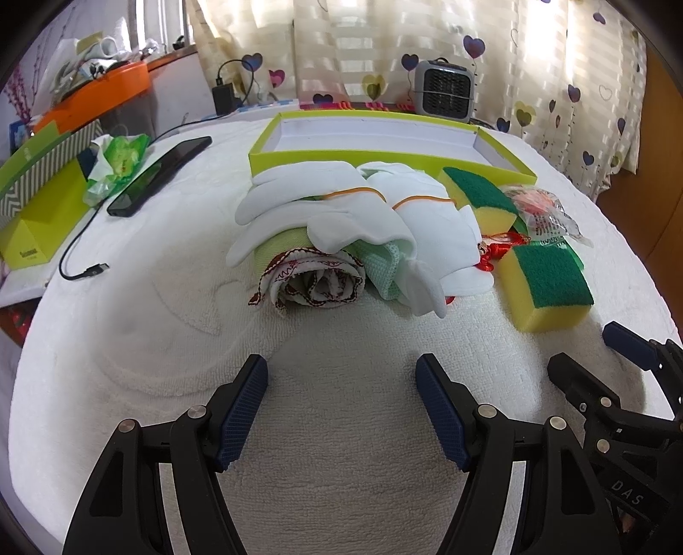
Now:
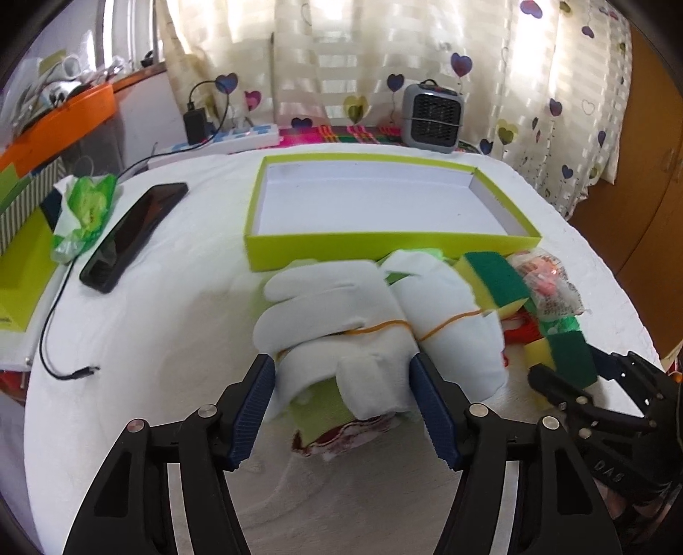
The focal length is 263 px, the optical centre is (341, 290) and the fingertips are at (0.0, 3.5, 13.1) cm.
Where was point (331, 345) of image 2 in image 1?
[305, 205]
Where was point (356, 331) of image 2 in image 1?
[328, 196]
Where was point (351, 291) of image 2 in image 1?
[324, 169]
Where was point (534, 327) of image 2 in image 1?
[523, 243]
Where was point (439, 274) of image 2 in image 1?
[412, 175]
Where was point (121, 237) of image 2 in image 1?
[149, 176]
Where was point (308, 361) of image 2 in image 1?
[281, 215]
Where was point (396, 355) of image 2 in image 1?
[365, 212]
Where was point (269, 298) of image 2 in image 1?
[256, 182]
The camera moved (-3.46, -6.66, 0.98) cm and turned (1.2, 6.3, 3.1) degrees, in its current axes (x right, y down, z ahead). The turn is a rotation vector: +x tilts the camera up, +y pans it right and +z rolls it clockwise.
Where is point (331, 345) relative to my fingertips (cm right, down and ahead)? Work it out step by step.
In image 1: (305, 205)
Lens distortion: small
Without the rotation = (305, 205) rotated by (-1.2, -6.3, -3.1) degrees = (271, 212)
Parallax in y = 212 - 345 = -133 px
Pixels from centre = 212 - 290 = -78 px
Depth = (focal length * move down - pixels from centre * move ahead) / parallax = (263 * (-6.66) - (-78) * 0.98) / (-133) = (-1751.58 - (-76.44)) / (-133) = -1675.14 / (-133) = 12.6 cm
Right of the camera = (x - centre x) * depth / focal length = (331 - 341) * 12.6 / 263 = -0.5 cm
Down from the camera = (y - centre y) * depth / focal length = (345 - 290) * 12.6 / 263 = 2.6 cm
Offset = (right, down, depth) - fingertips = (-0.5, 2.6, 12.6) - (0.0, 3.5, 13.1) = (-0.5, -0.9, -0.5) cm
Would closing now pinch that exact spot? yes
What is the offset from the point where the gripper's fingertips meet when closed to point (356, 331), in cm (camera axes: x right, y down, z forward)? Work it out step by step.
In image 1: (328, 196)
Lens distortion: small
Without the rotation = (328, 196) rotated by (-1.2, -6.3, -3.1) degrees = (294, 203)
Parallax in y = 203 - 331 = -128 px
Pixels from centre = 203 - 290 = -87 px
Depth = (focal length * move down - pixels from centre * move ahead) / parallax = (263 * (-6.66) - (-87) * 0.98) / (-128) = (-1751.58 - (-85.26)) / (-128) = -1666.32 / (-128) = 13.0 cm
Right of the camera = (x - centre x) * depth / focal length = (356 - 341) * 13.0 / 263 = 0.7 cm
Down from the camera = (y - centre y) * depth / focal length = (331 - 290) * 13.0 / 263 = 2.0 cm
Offset = (right, down, depth) - fingertips = (0.7, 2.0, 13.0) - (0.0, 3.5, 13.1) = (0.7, -1.5, -0.1) cm
Would closing now pinch that exact spot? maybe
